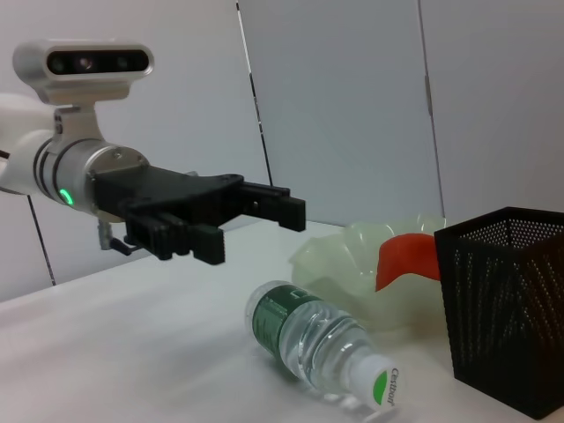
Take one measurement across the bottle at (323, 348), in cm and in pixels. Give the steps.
Physical size ≈ 6.1 cm
Edge pixels: (297, 378), (352, 316)
Size in the image = √((352 − 297)² + (378 − 316)²) = 83 px
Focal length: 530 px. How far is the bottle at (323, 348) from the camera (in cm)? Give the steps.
Distance = focal length × physical size ÷ size in the image = 530 × 6.1 ÷ 83 = 39.0 cm
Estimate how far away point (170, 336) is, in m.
0.552
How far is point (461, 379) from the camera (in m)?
0.379
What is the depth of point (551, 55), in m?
0.509
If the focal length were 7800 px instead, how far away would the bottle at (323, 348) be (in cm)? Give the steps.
Distance = focal length × physical size ÷ size in the image = 7800 × 6.1 ÷ 83 = 573.3 cm
